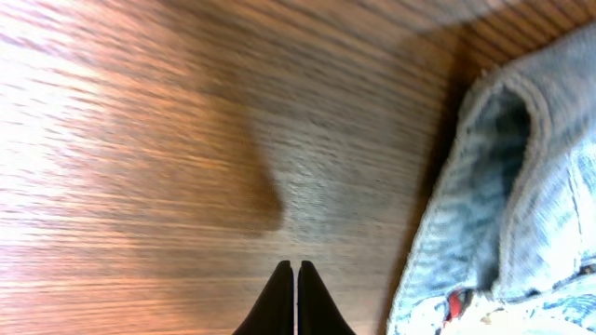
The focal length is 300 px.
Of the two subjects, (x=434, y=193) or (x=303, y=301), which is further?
(x=434, y=193)

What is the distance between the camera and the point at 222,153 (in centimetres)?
7.6

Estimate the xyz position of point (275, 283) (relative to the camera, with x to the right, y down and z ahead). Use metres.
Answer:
(-0.006, 0.029, 0.076)

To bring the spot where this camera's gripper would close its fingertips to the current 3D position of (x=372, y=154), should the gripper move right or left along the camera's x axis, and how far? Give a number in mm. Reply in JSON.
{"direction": "right", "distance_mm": 23}

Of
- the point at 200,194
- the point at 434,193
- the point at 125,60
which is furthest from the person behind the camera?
the point at 434,193

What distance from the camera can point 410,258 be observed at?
134mm

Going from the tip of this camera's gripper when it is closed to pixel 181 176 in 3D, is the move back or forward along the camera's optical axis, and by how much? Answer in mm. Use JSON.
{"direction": "back", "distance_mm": 18}

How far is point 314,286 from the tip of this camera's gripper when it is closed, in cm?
2.2

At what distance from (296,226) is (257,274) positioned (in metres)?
0.027

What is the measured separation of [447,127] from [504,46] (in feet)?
0.087

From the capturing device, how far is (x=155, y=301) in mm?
105

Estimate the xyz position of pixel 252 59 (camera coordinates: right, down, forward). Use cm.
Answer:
(-1.0, -2.3, 6.4)

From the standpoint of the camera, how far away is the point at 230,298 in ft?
0.388

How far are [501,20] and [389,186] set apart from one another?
57mm

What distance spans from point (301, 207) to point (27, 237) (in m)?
0.072

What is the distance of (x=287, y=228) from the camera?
0.336ft

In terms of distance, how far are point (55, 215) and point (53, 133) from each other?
24mm

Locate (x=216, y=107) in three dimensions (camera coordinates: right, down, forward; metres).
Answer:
(-0.019, -0.014, 0.068)

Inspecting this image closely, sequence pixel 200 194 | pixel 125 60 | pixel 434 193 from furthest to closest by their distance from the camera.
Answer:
pixel 434 193 → pixel 200 194 → pixel 125 60

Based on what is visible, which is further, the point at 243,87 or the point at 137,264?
the point at 137,264

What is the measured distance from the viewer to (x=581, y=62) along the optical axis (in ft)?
0.304

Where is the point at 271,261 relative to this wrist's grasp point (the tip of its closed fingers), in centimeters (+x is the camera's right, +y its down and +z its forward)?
(-0.9, 0.1, 1.6)

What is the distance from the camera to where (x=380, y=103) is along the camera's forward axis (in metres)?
0.082

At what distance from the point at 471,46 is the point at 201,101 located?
7.1 cm

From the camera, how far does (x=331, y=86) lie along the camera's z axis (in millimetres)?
74

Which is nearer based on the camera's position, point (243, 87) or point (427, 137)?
point (243, 87)

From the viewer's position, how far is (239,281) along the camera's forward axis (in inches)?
4.46
